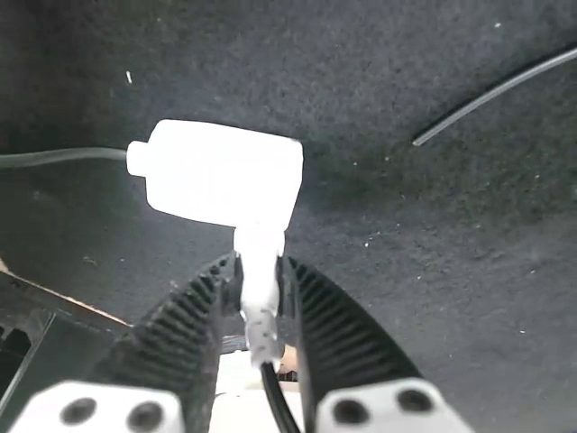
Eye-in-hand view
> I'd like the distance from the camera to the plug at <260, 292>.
121 millimetres or so.
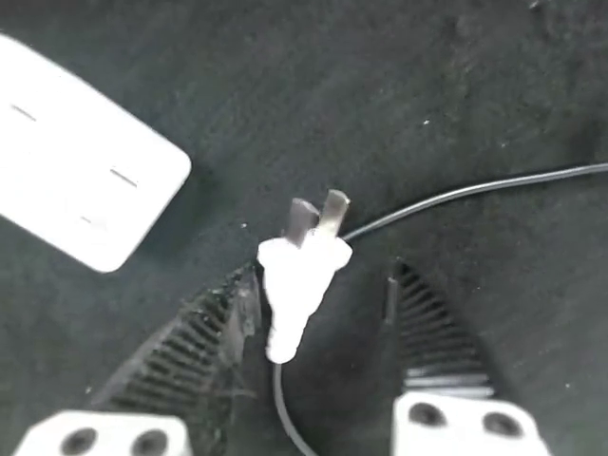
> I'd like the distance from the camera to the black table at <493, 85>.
120 millimetres or so.
